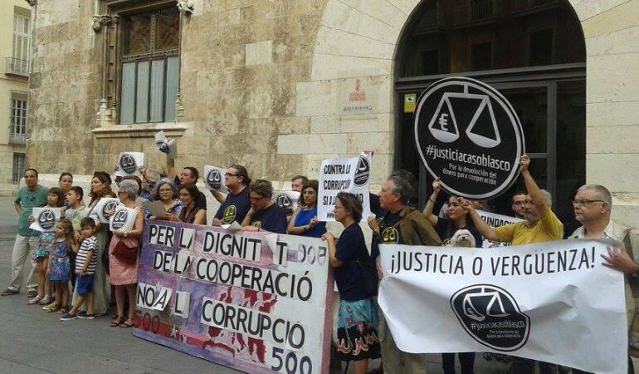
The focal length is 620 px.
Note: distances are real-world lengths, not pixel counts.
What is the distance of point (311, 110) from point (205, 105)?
2.42 m

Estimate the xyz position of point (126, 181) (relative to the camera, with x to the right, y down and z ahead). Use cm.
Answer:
(-231, -6, 740)

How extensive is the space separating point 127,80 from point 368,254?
31.6 ft

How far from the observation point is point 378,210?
20.9 ft

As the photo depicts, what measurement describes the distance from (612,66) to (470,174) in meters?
3.38

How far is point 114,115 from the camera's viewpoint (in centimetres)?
1307

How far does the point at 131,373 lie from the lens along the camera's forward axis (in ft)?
18.0

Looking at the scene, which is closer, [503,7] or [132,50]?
[503,7]

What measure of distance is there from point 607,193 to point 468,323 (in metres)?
1.34

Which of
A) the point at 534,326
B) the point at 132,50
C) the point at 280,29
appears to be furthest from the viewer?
the point at 132,50

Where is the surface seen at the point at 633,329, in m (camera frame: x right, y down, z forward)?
(2.11, 0.96, 4.16)

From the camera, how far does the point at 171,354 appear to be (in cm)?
615

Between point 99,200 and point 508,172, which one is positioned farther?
point 99,200

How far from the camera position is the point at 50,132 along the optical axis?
1400cm

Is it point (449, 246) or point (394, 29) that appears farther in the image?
point (394, 29)

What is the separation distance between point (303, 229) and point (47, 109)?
9.60 m

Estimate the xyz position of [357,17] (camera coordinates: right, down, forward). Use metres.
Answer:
(0.56, -2.50, 9.17)

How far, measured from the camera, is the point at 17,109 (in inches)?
1575

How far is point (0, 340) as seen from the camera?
6480 mm

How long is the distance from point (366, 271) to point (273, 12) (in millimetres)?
6196

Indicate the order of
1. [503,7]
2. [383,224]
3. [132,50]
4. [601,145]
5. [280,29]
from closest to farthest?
[383,224] → [601,145] → [503,7] → [280,29] → [132,50]

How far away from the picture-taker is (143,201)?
7773 mm

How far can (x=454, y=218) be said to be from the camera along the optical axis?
5438 mm
